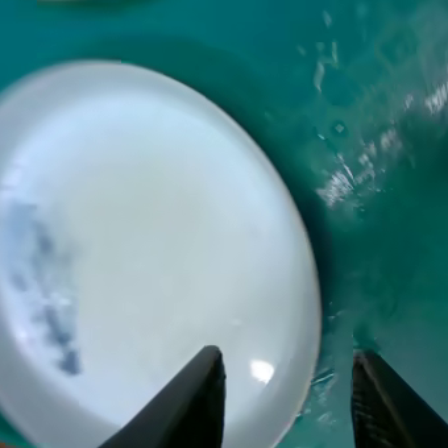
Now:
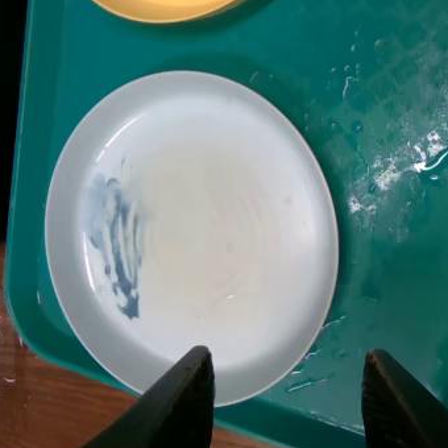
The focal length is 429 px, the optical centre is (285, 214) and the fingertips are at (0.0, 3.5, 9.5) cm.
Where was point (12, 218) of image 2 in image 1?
out of view
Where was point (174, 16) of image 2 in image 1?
out of view
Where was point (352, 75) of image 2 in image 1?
[328, 58]
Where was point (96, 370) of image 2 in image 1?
[25, 440]
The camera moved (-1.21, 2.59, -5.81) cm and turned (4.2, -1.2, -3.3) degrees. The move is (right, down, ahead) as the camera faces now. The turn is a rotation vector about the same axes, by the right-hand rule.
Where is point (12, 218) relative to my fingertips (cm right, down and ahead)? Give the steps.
Same point in image 1: out of view, so can't triangulate
Estimated depth ≈ 28.6 cm
Right of the camera ≈ -18.4 cm
Down from the camera ≈ 0.2 cm
From the fingertips = (right, down, depth) − fingertips = (-18.4, 0.2, 28.6) − (0.0, 3.5, 9.5) = (-18.4, -3.3, 19.1) cm
Between the fingers? no
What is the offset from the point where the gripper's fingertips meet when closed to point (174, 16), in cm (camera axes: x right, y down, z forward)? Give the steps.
Same point in image 1: out of view, so can't triangulate
Estimated depth ≈ 24.0 cm
Right of the camera ≈ -6.3 cm
Down from the camera ≈ -11.2 cm
From the fingertips = (right, down, depth) − fingertips = (-6.3, -11.2, 24.0) − (0.0, 3.5, 9.5) = (-6.3, -14.7, 14.5) cm
Between the fingers? no
